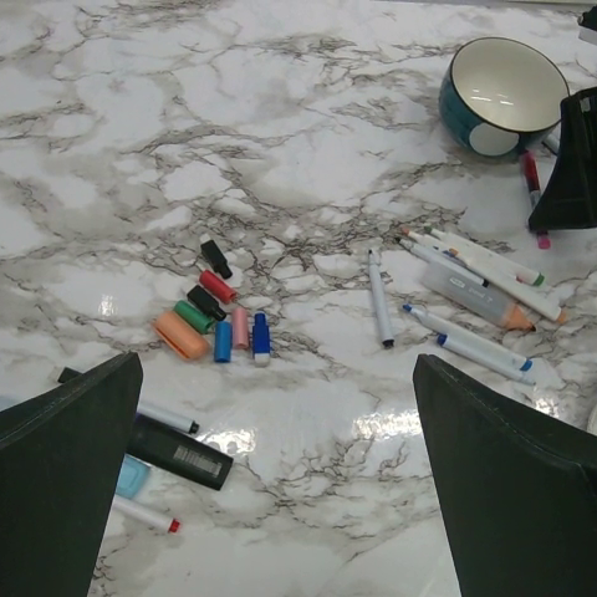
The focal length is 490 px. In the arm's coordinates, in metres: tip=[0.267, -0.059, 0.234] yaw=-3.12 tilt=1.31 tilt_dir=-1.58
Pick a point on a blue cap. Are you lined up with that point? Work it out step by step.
Blue cap: at (224, 328)
Going straight down, the gripper lands at: (256, 458)
Offset right in the picture ≈ -0.027 m
Offset up in the picture ≈ 0.095 m
Picture right, in the arm's axes = (cos(yaw), sin(yaw)) = (cos(-3.12), sin(-3.12)) = (-1.000, -0.022)
Picture up, in the arm's axes = (-sin(yaw), cos(yaw)) = (0.022, -1.000)
Move = offset right × picture right + offset up × picture up = -0.027 × (-1.000, -0.022) + 0.095 × (0.022, -1.000) = (0.029, -0.094) m
Target = tip + move = (0.267, -0.059) + (0.029, -0.094) = (0.296, -0.153) m
Length of the move = √(0.029² + (-0.094)²) = 0.098 m
Lined up (within 0.02 m)? 0.098 ≥ 0.02, so no
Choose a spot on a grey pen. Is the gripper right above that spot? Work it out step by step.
Grey pen: at (378, 297)
Going straight down, the gripper lands at: (256, 458)
Offset right in the picture ≈ 0.096 m
Offset up in the picture ≈ 0.127 m
Picture right, in the arm's axes = (cos(yaw), sin(yaw)) = (cos(-3.12), sin(-3.12)) = (-1.000, -0.022)
Picture up, in the arm's axes = (-sin(yaw), cos(yaw)) = (0.022, -1.000)
Move = offset right × picture right + offset up × picture up = 0.096 × (-1.000, -0.022) + 0.127 × (0.022, -1.000) = (-0.093, -0.129) m
Target = tip + move = (0.267, -0.059) + (-0.093, -0.129) = (0.174, -0.188) m
Length of the move = √((-0.093)² + (-0.129)²) = 0.159 m
Lined up (within 0.02 m)? 0.159 ≥ 0.02, so no
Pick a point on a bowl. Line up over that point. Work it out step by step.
Bowl: at (503, 92)
Going straight down, the gripper lands at: (256, 458)
Offset right in the picture ≈ 0.228 m
Offset up in the picture ≈ 0.341 m
Picture right, in the arm's axes = (cos(yaw), sin(yaw)) = (cos(-3.12), sin(-3.12)) = (-1.000, -0.022)
Picture up, in the arm's axes = (-sin(yaw), cos(yaw)) = (0.022, -1.000)
Move = offset right × picture right + offset up × picture up = 0.228 × (-1.000, -0.022) + 0.341 × (0.022, -1.000) = (-0.220, -0.346) m
Target = tip + move = (0.267, -0.059) + (-0.220, -0.346) = (0.047, -0.405) m
Length of the move = √((-0.220)² + (-0.346)²) = 0.410 m
Lined up before moving (within 0.02 m)? 0.410 ≥ 0.02, so no
